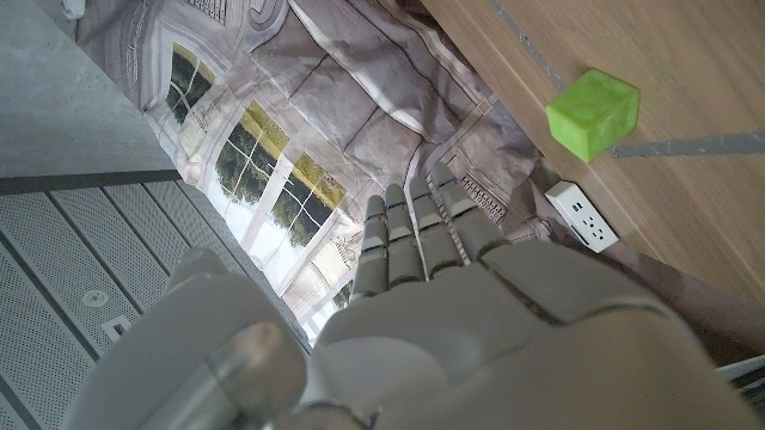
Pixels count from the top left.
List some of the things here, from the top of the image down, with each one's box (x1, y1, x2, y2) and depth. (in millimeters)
- green cube: [546, 69, 639, 162], 259 mm
- white power outlet: [545, 182, 618, 253], 542 mm

